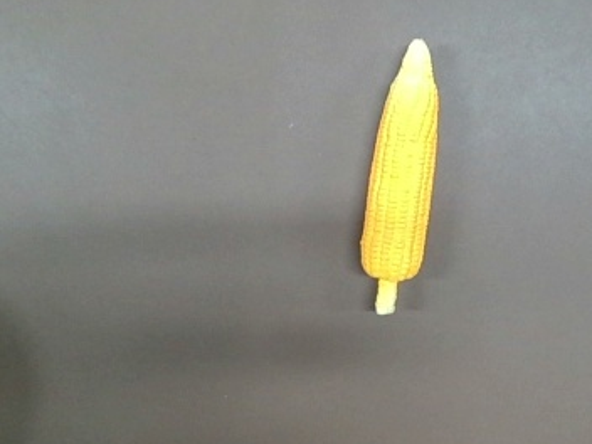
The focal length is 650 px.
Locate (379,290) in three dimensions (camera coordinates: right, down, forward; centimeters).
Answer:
(6.5, 5.3, 50.5)

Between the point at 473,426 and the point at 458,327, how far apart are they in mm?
91

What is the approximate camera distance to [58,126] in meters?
0.575

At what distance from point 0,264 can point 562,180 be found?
0.478m

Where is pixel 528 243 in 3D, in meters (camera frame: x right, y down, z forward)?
(0.189, 0.016, 0.511)

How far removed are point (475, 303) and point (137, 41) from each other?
0.343 meters

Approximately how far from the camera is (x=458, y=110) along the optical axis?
1.677 feet

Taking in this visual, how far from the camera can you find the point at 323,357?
55.4 centimetres

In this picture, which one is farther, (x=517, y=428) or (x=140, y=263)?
(x=140, y=263)

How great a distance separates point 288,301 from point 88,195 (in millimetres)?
188

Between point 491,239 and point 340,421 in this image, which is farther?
point 340,421

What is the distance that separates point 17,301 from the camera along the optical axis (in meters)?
0.600

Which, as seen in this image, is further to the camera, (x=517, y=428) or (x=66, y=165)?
(x=66, y=165)

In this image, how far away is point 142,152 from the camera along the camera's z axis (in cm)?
56.4

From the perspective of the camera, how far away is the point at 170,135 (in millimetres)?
558

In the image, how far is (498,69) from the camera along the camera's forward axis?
0.502m

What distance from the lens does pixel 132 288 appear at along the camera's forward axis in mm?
579

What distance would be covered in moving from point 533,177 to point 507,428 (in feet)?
0.707

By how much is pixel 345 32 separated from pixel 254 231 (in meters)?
0.174

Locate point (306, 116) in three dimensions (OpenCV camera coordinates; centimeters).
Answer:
(1.0, -8.3, 53.5)

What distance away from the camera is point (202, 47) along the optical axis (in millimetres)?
545
